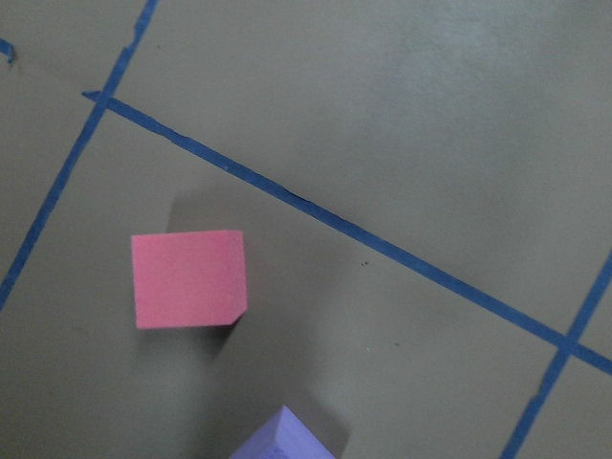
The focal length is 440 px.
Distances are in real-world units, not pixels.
Can you measure the spot at (493, 105) to the spot at (109, 414)?
Answer: 37.6cm
Work out how far the spot at (493, 105) is from the camera's viewpoint.
Answer: 32.9cm
Find the distance between the spot at (30, 109) and the camera.
Answer: 35.1cm
Between the spot at (419, 120) and the spot at (142, 164), how far is it?
Answer: 21.5cm
